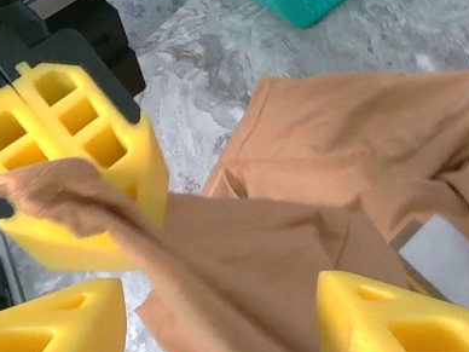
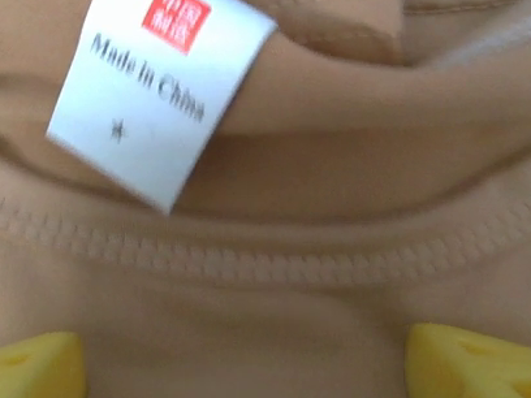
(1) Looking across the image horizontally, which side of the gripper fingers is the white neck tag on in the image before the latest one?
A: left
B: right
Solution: B
